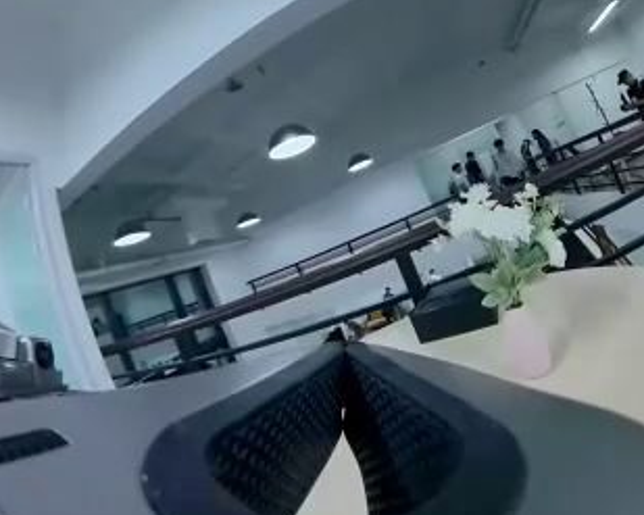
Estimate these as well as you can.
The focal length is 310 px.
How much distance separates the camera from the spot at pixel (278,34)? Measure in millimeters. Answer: 1269 mm.
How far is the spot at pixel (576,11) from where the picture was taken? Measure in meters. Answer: 2.81 m.
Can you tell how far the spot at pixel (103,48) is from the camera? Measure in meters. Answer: 1.45 m.
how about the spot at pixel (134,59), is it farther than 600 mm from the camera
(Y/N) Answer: Y.
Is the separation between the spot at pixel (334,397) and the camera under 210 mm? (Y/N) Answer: Y.
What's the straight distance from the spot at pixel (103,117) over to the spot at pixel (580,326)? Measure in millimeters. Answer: 2295 mm.
